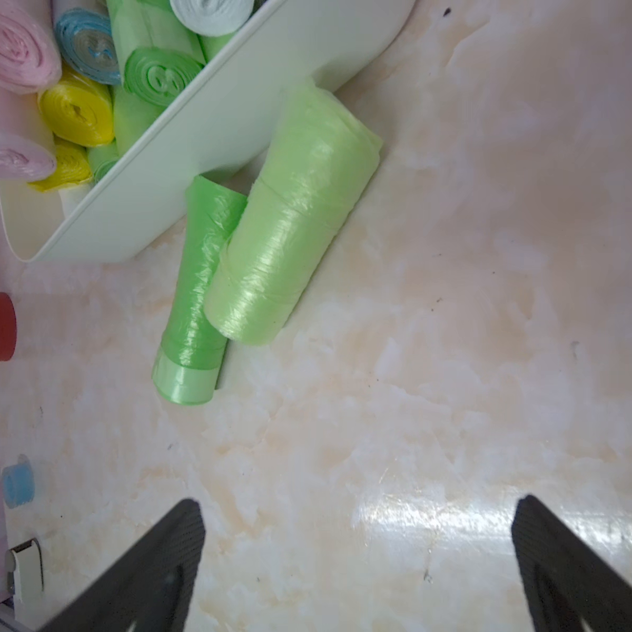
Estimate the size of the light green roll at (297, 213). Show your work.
Physical size: about 13.3 cm
Opposite edges: (243, 342), (343, 106)
Size in the image = sqrt((343 - 243)^2 + (342 - 106)^2) = 256 px
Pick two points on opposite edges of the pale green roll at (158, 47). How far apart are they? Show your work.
Physical size: about 4.2 cm
Opposite edges: (117, 57), (197, 39)
Size in the image = sqrt((197 - 117)^2 + (57 - 39)^2) = 82 px
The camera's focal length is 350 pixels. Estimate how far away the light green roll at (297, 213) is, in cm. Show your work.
Depth = focal length * physical size / size in the image = 350 * 13.3 / 256 = 18.2 cm
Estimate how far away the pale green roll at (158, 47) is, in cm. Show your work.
Depth = focal length * physical size / size in the image = 350 * 4.2 / 82 = 17.9 cm
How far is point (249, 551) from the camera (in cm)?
27.4
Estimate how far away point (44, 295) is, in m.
0.44
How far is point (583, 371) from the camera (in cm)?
16.3
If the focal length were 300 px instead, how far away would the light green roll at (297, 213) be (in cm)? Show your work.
Depth = focal length * physical size / size in the image = 300 * 13.3 / 256 = 15.6 cm
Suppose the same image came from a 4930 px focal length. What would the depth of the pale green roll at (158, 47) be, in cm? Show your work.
Depth = focal length * physical size / size in the image = 4930 * 4.2 / 82 = 252.5 cm
